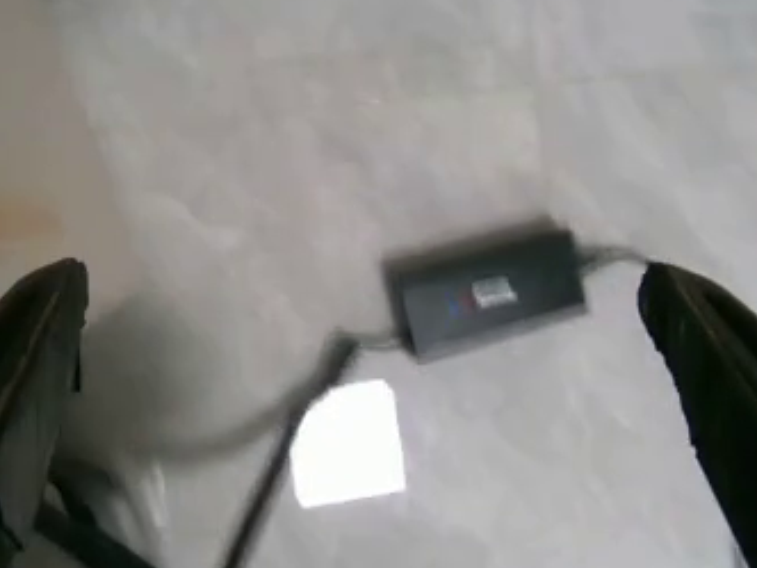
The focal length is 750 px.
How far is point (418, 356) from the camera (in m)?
0.767
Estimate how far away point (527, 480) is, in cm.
83.8
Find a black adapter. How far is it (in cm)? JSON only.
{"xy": [486, 288], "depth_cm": 76.9}
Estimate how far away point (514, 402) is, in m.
0.823
